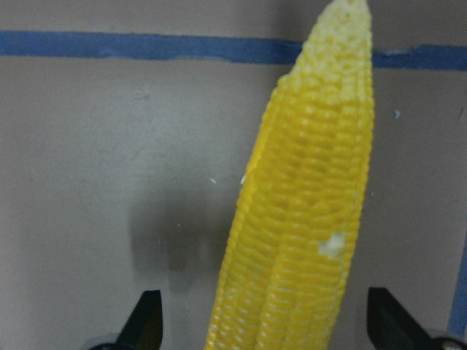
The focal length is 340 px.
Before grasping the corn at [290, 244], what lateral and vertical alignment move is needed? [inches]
right: 0.3 inches and up: 1.4 inches
